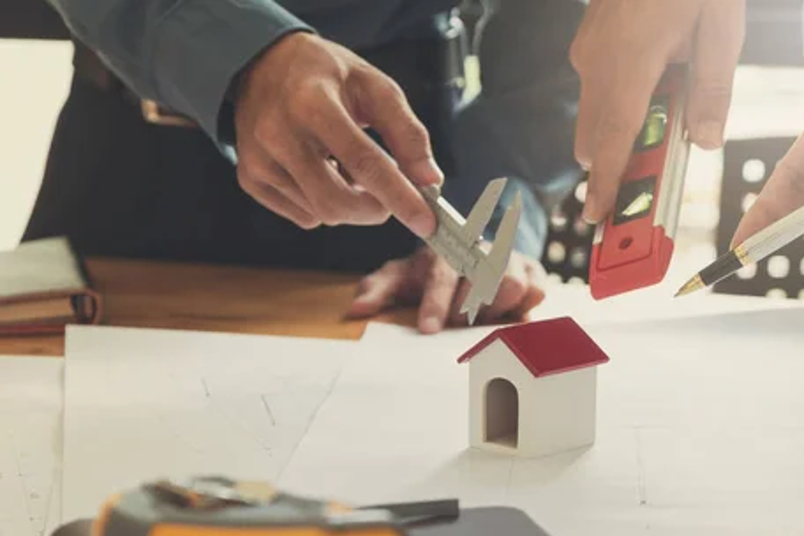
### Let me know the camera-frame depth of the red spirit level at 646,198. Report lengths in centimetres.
79 centimetres

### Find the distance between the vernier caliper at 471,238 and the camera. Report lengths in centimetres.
81 centimetres

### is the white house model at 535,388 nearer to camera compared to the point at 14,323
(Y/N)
Y

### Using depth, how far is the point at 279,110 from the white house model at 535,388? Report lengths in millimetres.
174 millimetres

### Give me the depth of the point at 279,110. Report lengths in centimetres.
86 centimetres

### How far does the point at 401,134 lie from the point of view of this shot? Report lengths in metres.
0.85 metres

